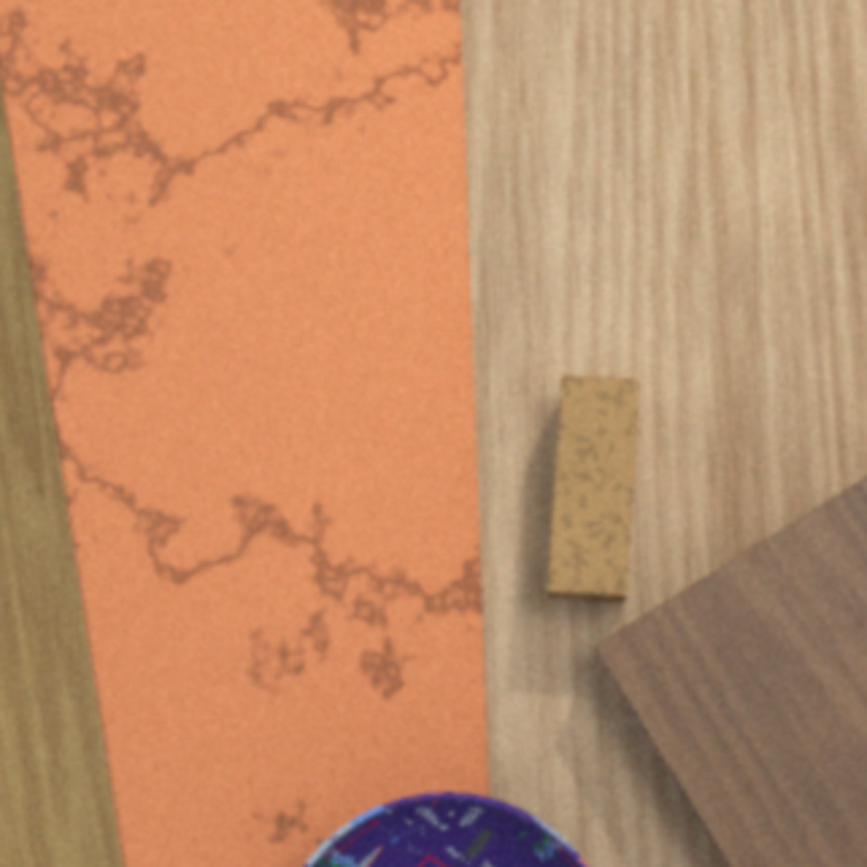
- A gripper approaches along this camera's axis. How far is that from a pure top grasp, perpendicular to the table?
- Approx. 10 deg
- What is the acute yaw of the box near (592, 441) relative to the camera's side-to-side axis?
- Approx. 86 deg
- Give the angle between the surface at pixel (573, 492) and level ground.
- Approx. 0 deg
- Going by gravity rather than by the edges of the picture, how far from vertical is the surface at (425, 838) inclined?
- Approx. 47 deg
